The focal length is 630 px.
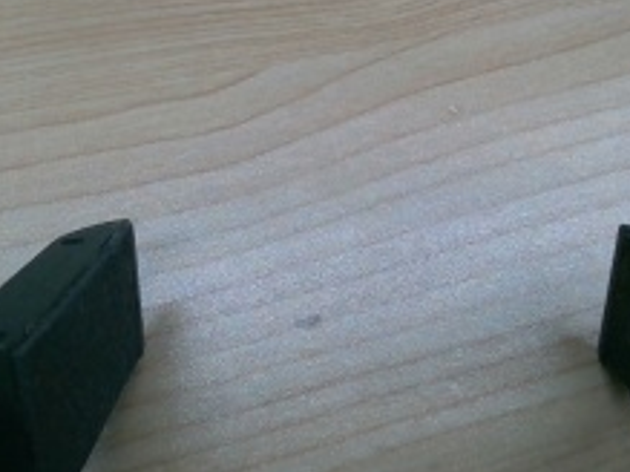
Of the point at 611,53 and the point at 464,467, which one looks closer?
the point at 464,467

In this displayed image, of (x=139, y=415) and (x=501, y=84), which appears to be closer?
(x=139, y=415)

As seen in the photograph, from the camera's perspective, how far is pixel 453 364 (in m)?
0.11

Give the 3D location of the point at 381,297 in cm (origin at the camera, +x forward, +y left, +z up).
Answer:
(11.5, -1.2, -1.1)

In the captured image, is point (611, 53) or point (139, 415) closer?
point (139, 415)

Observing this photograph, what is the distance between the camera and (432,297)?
0.378 feet

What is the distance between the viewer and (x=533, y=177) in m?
0.12

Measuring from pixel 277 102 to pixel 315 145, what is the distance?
14mm

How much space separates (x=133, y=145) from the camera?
128mm

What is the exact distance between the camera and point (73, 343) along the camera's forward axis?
0.07 m

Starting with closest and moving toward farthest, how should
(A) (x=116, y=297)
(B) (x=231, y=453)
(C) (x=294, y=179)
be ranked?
(A) (x=116, y=297) < (B) (x=231, y=453) < (C) (x=294, y=179)

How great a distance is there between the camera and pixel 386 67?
0.14 meters

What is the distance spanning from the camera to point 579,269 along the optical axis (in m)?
0.12

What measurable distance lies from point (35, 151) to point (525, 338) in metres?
0.10

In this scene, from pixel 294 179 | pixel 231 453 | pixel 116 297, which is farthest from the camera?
pixel 294 179

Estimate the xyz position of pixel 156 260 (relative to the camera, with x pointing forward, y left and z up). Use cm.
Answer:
(11.8, 3.0, -0.5)

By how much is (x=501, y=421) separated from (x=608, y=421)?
0.060 ft

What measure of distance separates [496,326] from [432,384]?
0.052ft

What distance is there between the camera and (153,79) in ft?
0.44

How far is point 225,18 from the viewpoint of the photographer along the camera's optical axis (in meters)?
0.14

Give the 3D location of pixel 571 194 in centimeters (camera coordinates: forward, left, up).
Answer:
(12.4, -5.1, 0.8)

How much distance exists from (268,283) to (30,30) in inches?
3.28
